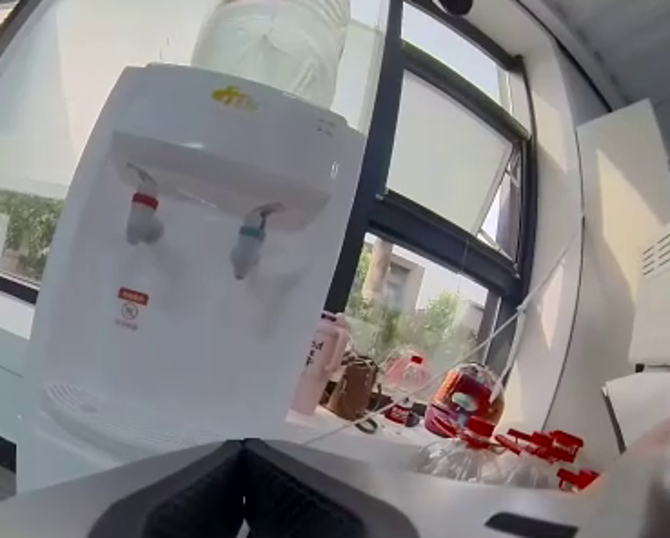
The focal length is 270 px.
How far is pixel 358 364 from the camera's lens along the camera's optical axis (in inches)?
29.54

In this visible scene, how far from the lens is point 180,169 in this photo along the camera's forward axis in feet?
0.771

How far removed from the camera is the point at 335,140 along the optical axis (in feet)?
0.986

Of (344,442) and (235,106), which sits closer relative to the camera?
(235,106)

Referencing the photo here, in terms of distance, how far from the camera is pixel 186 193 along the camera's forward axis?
0.239 meters

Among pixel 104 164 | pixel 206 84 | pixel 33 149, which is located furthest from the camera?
pixel 33 149

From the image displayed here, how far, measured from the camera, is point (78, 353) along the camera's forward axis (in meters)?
0.192

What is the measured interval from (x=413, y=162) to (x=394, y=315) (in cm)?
63.0

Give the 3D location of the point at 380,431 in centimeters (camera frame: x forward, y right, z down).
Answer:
(69.2, 14.5, 43.1)

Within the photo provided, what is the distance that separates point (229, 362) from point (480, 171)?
1.495 m

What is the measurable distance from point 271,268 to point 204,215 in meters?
0.088

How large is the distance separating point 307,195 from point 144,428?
11.56 inches

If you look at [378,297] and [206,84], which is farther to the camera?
[378,297]

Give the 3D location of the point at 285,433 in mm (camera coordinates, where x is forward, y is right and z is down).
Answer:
(537, -91, 363)

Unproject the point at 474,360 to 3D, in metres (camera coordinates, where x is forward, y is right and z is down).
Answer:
(1.370, 0.729, 0.436)

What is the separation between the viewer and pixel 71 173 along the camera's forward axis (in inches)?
25.53

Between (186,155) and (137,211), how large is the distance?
7.5 cm

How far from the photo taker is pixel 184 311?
25.1 cm

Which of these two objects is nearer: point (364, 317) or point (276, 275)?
point (276, 275)

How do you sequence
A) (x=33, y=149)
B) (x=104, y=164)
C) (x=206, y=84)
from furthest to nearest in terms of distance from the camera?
1. (x=33, y=149)
2. (x=206, y=84)
3. (x=104, y=164)

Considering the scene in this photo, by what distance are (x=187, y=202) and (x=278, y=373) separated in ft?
0.667

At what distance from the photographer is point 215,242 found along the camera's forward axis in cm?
26.1

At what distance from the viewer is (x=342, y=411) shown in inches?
28.23
